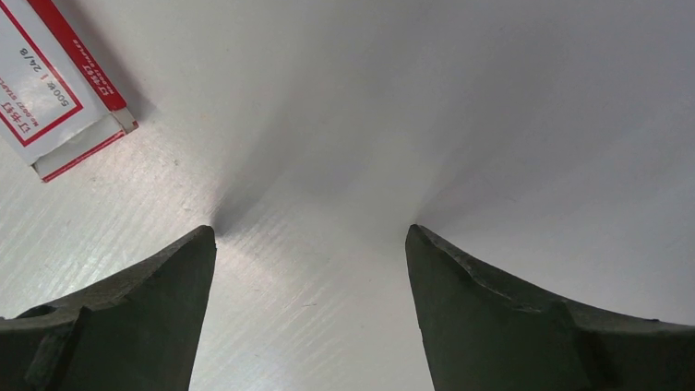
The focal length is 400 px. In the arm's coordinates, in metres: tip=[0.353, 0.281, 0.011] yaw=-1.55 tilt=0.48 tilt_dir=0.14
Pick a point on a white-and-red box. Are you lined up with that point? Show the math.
White-and-red box: at (24, 69)
Going straight down, the gripper lands at: (310, 229)
Offset right in the picture ≈ -0.086 m
Offset up in the picture ≈ 0.061 m
Picture right, in the arm's axes = (cos(yaw), sin(yaw)) = (cos(-1.55), sin(-1.55)) = (0.021, -1.000)
Picture up, in the arm's axes = (-sin(yaw), cos(yaw)) = (1.000, 0.021)
Move = offset right × picture right + offset up × picture up = -0.086 × (0.021, -1.000) + 0.061 × (1.000, 0.021) = (0.059, 0.087) m
Target = tip + move = (0.353, 0.281) + (0.059, 0.087) = (0.412, 0.368) m
Distance to move = √(0.059² + 0.087²) = 0.105 m
Lined up (within 0.02 m)? 0.105 ≥ 0.02, so no
